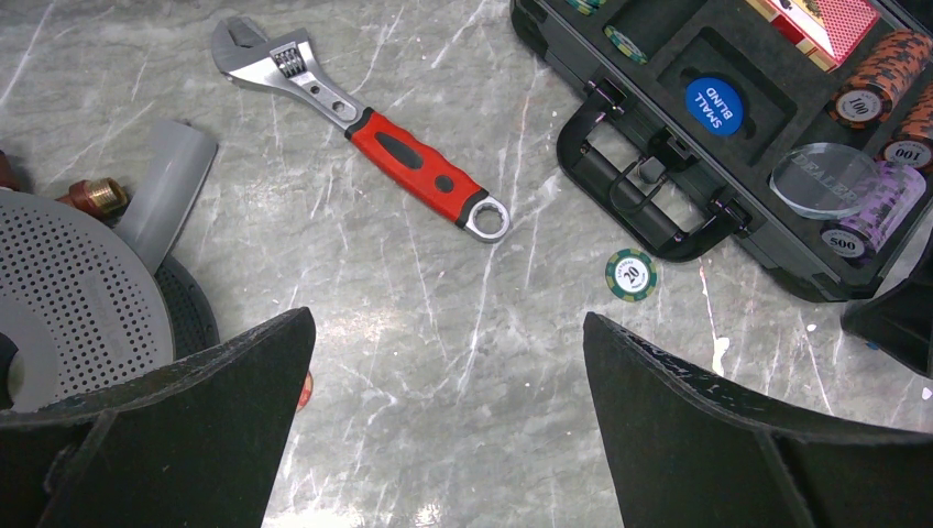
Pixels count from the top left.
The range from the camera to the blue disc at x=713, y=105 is 35.1 cm.
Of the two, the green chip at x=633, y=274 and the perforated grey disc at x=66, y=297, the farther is the green chip.
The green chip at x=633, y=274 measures 4.1 cm across.
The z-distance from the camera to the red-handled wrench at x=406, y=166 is 33.7 cm.
